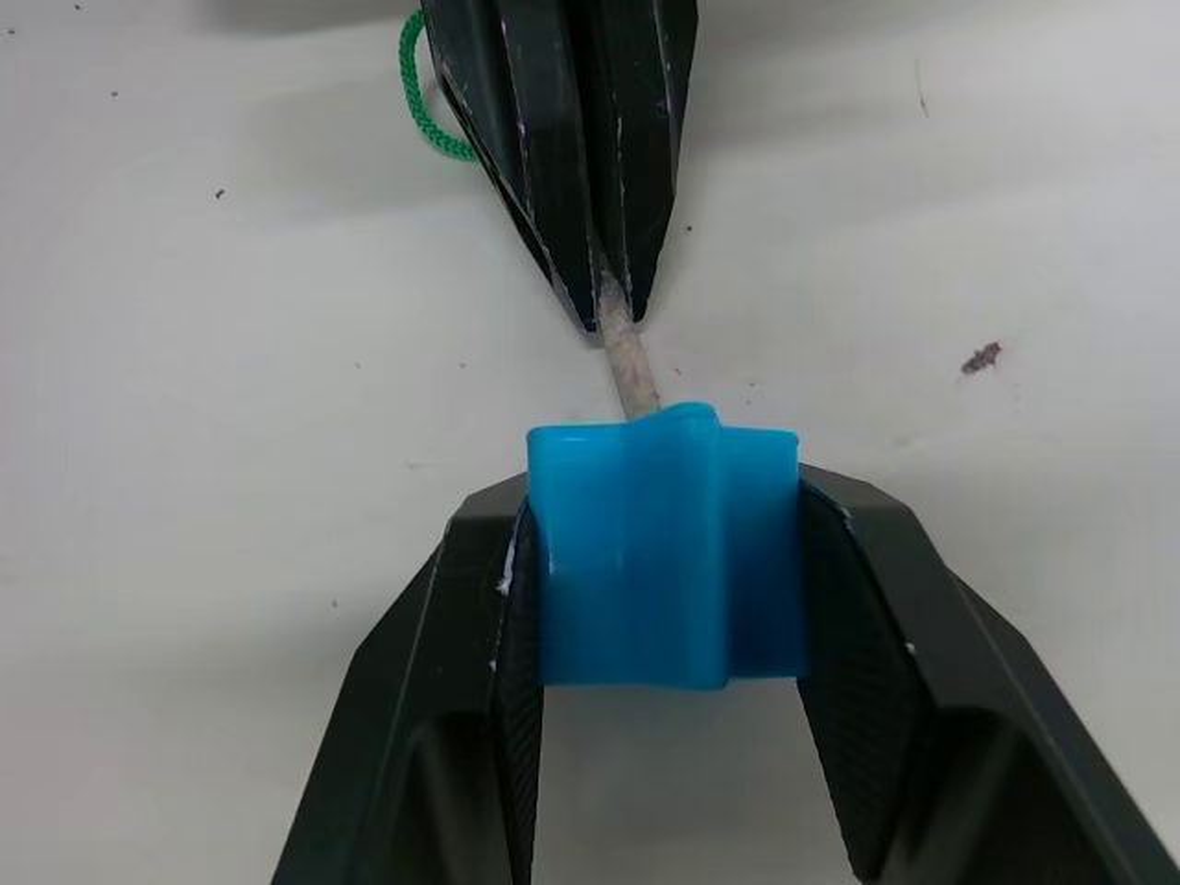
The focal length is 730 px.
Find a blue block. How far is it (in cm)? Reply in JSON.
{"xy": [666, 511], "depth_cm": 7.6}
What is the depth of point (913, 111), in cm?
11.9
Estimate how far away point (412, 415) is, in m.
0.107
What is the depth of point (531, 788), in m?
0.072
